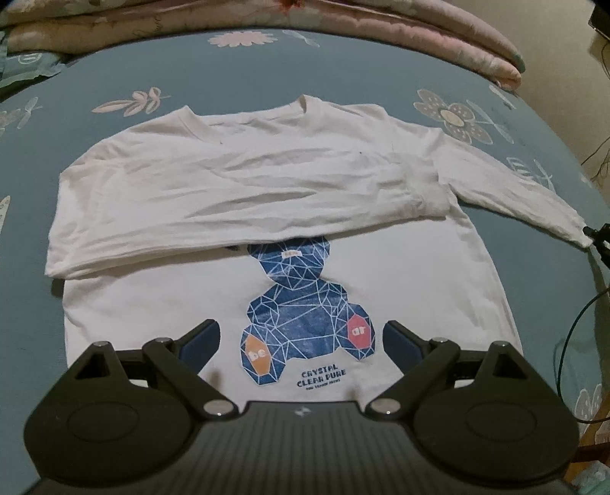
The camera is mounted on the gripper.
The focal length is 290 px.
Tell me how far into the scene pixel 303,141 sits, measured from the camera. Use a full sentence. In this image, the depth of pixel 303,141 is roughly 28.8 centimeters.
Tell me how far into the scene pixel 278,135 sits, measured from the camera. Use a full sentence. In this image, the depth of pixel 278,135 is roughly 29.7 centimeters.
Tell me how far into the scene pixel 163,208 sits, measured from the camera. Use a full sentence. In this image, the depth of pixel 163,208 is roughly 22.0 centimeters.
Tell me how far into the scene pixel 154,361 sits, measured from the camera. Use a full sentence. In this image, the depth of pixel 154,361 is roughly 7.7 centimeters.
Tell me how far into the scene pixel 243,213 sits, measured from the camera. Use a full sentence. In this image, the depth of pixel 243,213 is roughly 23.1 centimeters.
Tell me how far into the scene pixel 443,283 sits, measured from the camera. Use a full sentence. In this image, the depth of pixel 443,283 is roughly 24.3 centimeters.
